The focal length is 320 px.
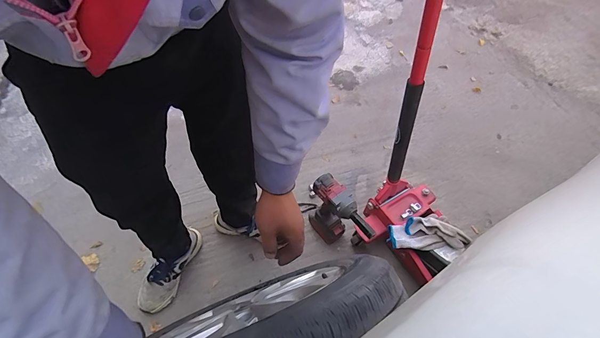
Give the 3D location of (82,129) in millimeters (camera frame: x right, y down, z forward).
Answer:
(-417, -75, 615)

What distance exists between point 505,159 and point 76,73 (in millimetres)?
1531

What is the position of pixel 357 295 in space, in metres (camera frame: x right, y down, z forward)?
(0.084, 0.185, 0.469)

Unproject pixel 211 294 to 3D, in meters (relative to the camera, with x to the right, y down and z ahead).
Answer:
(-0.277, 0.394, 1.006)

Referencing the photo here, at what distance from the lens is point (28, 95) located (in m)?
0.56

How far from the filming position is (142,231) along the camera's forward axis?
2.794 ft

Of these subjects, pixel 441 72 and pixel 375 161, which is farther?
pixel 441 72

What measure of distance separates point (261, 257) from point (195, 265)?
0.22 m

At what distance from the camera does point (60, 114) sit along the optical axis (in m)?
0.59

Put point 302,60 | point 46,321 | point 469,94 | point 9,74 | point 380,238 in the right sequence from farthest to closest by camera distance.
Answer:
1. point 469,94
2. point 380,238
3. point 9,74
4. point 302,60
5. point 46,321

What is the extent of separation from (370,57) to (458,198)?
2.977ft

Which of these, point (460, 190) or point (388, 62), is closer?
point (460, 190)

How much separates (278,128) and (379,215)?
0.73 m

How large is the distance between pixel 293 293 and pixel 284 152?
0.33 m

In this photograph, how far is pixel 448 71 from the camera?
66.05 inches

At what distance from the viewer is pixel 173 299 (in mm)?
1007

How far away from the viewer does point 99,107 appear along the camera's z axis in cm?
61.7

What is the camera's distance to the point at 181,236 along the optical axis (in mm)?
974

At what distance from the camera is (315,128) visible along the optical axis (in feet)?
1.54

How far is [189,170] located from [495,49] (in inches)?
73.91

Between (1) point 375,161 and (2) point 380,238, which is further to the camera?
(1) point 375,161

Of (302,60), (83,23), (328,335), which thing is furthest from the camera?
(328,335)

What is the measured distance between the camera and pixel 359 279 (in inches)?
19.87
